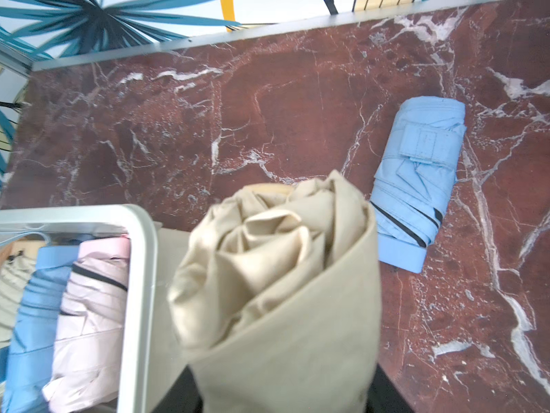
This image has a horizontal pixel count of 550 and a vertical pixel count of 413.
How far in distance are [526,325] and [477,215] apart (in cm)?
9.6

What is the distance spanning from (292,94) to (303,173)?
0.102 meters

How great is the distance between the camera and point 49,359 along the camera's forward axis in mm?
246

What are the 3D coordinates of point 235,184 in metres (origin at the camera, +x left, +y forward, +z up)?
(0.052, 0.310, 0.027)

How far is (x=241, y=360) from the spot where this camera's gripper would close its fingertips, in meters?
0.055

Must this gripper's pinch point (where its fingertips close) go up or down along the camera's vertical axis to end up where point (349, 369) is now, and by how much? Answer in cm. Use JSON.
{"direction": "up", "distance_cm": 1.7}

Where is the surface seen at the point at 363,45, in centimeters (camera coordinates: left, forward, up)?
(-11.1, 28.4, 18.8)

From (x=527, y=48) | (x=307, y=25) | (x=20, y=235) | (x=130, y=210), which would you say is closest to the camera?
(x=130, y=210)

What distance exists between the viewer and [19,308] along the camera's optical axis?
9.76 inches

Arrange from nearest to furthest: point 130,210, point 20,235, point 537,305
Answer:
point 130,210 < point 537,305 < point 20,235

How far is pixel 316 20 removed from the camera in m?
0.323

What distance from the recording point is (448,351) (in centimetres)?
21.7

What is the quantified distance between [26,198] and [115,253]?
0.316 metres

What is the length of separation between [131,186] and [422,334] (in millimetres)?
419

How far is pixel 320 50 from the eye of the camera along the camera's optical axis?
300mm

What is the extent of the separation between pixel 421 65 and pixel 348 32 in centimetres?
9.9

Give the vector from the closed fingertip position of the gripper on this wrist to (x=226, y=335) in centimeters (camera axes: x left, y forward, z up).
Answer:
(1.3, -4.8, 2.5)

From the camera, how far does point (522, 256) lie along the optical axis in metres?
0.209

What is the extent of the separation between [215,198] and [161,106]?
17.6cm

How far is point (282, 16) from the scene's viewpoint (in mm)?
335

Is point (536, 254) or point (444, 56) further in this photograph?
point (444, 56)

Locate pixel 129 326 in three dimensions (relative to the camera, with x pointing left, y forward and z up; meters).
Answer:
(0.093, 0.151, -0.072)

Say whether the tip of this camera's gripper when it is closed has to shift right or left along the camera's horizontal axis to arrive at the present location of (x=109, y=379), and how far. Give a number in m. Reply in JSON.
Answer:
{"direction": "left", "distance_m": 0.167}

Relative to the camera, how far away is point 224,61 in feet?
1.130

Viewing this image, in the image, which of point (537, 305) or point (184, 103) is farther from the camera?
point (184, 103)

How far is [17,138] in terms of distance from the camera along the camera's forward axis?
0.472 m
